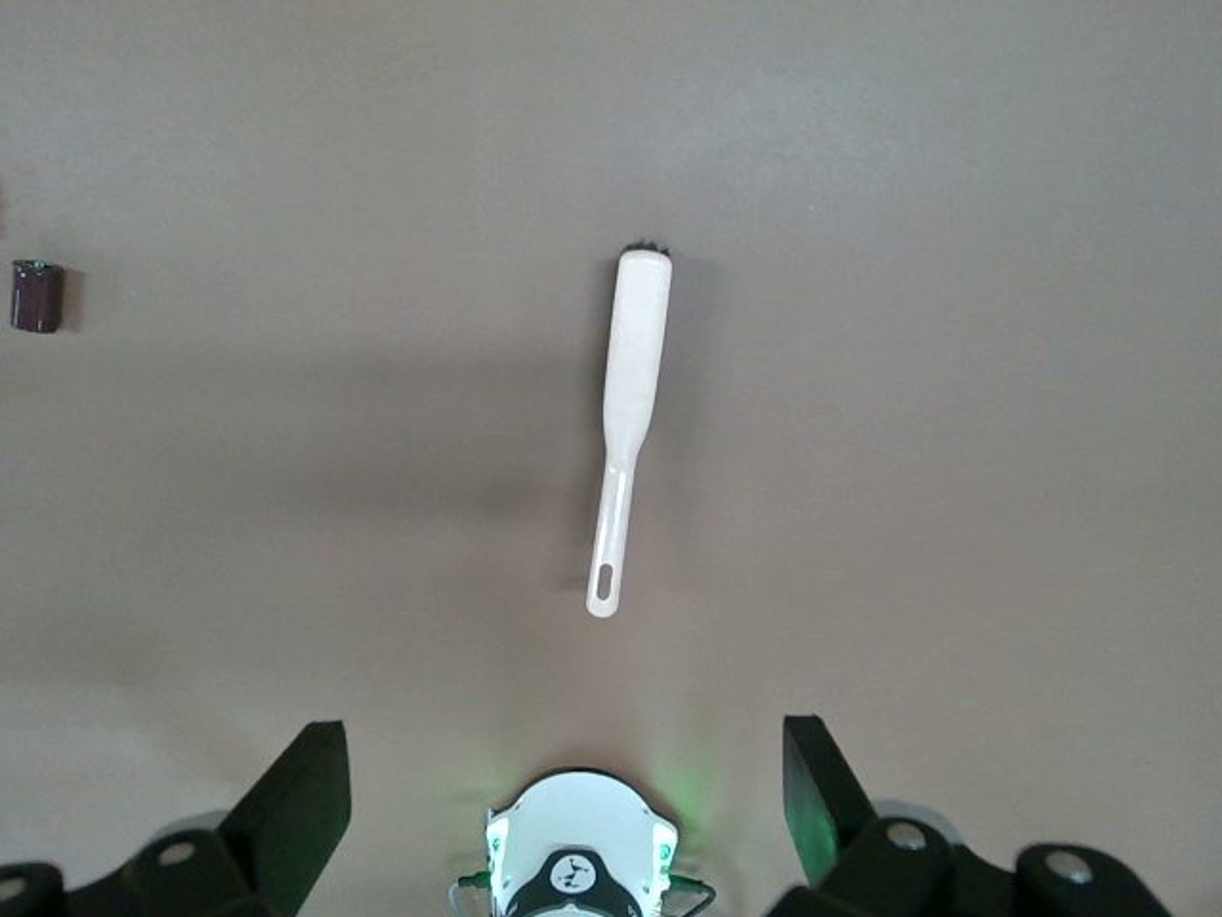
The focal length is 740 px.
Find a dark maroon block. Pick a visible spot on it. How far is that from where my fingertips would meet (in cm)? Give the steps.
Where the fingertips would meet: at (567, 730), depth ≈ 16.4 cm
Dark maroon block: at (35, 295), depth ≈ 58.0 cm
Forward = object depth − fingertip depth = 58.0 − 16.4 = 41.6 cm
Right of the fingertips ≈ -44.9 cm
Down from the fingertips ≈ -19.2 cm
Distance = √(forward² + right² + down²) = √(41.6² + (-44.9)² + (-19.2)²) = 64.1 cm
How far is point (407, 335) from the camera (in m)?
0.595
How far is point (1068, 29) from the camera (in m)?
0.513
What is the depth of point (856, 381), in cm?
59.5
